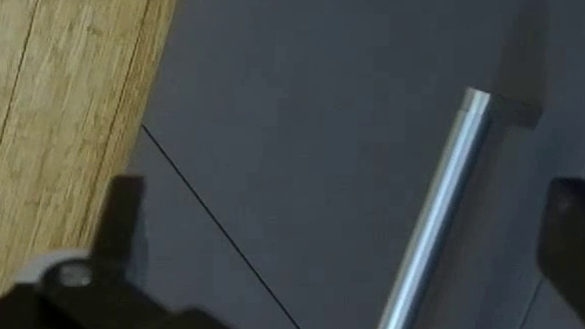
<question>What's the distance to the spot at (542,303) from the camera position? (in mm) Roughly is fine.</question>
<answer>328</answer>
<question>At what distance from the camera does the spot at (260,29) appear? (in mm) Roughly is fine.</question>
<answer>621</answer>
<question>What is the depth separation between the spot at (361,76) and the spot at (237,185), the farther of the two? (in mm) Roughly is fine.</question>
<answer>129</answer>
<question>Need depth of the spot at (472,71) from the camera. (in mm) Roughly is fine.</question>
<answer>387</answer>
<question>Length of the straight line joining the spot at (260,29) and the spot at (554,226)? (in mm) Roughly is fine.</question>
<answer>483</answer>
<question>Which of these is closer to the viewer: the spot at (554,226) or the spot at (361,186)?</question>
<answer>spot at (554,226)</answer>
